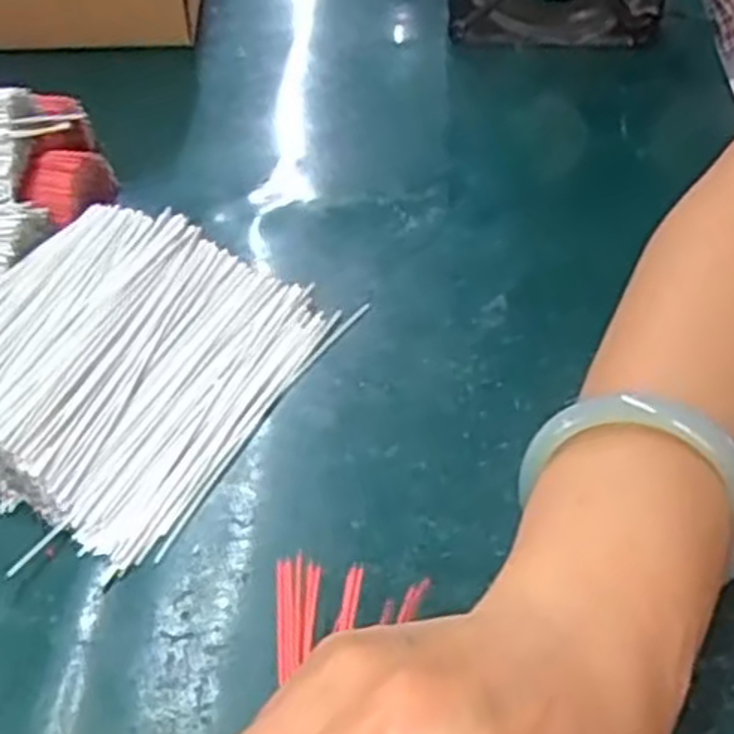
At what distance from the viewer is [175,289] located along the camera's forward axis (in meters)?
0.397

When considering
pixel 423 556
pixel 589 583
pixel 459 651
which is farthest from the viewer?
pixel 423 556

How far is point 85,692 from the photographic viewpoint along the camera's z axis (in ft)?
0.920

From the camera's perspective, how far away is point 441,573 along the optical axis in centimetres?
31.7

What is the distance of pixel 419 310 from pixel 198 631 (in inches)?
7.03

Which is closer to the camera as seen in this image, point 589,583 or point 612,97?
point 589,583

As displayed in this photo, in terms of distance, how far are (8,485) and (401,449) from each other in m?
0.145

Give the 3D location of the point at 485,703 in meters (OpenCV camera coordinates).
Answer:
(0.025, 0.073, 0.204)

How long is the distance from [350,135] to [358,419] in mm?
216

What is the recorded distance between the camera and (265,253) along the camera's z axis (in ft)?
1.407

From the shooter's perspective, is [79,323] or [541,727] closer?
[541,727]

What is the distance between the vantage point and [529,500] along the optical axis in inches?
11.58

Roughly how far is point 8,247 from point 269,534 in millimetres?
179

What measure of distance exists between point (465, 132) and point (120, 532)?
31.1cm

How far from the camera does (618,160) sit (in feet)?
2.038

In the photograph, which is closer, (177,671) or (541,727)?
(541,727)

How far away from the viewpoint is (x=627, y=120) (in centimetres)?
60.9

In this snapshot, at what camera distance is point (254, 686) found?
0.285 m

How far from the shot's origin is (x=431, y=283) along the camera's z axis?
43.3 centimetres

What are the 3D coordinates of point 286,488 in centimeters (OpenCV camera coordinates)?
(-3.0, 4.4, 34.0)

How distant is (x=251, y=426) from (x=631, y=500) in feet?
0.495

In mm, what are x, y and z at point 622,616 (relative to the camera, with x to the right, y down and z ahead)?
(63, 63, 240)

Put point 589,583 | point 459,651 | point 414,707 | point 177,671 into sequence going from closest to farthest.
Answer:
point 414,707, point 459,651, point 589,583, point 177,671
